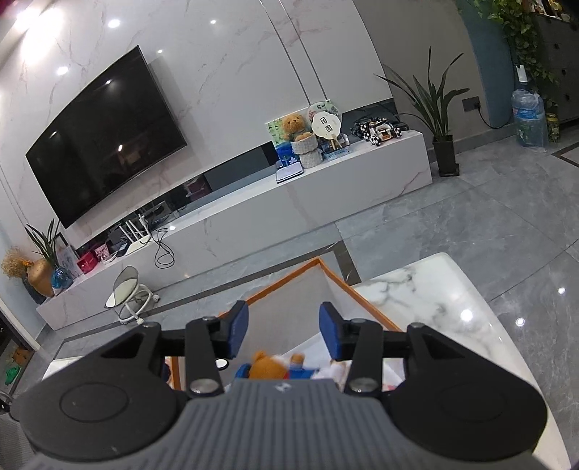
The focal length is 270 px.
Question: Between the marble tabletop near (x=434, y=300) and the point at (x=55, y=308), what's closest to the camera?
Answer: The closer one is the marble tabletop near (x=434, y=300).

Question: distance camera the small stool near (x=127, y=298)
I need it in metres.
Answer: Close to 1.335 metres.

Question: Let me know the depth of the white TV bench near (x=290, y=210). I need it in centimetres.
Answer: About 140.1 centimetres.

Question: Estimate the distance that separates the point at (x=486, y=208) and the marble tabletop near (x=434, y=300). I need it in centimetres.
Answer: Close to 100.4 centimetres.

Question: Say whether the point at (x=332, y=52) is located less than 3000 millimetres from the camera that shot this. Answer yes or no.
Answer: Yes

